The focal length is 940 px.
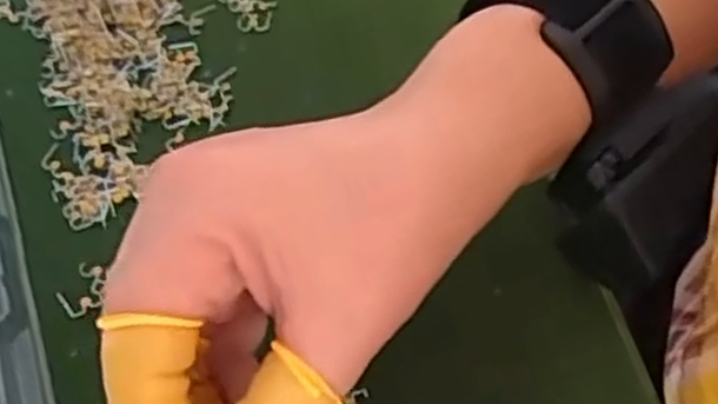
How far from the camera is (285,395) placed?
221mm

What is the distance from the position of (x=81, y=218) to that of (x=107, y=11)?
0.094 m

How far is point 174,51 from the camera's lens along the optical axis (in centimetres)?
38.5

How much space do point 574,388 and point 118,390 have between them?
0.495ft

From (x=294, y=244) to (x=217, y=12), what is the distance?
8.00 inches

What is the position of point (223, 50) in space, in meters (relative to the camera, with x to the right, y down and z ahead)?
(-0.053, -0.060, 0.386)

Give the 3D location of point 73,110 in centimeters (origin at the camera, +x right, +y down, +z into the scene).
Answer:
(-10.8, -3.5, 37.4)

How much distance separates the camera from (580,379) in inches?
11.72

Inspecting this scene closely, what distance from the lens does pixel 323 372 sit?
0.741 feet

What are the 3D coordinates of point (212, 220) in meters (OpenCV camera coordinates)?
(-0.032, 0.004, 0.210)

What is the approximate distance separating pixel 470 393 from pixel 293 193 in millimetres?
112

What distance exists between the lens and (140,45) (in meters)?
0.389

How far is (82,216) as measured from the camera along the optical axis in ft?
1.140

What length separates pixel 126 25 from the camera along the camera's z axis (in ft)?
1.283

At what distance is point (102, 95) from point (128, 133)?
20 mm

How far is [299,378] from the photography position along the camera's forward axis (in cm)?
22.0

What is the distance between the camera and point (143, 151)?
364 millimetres
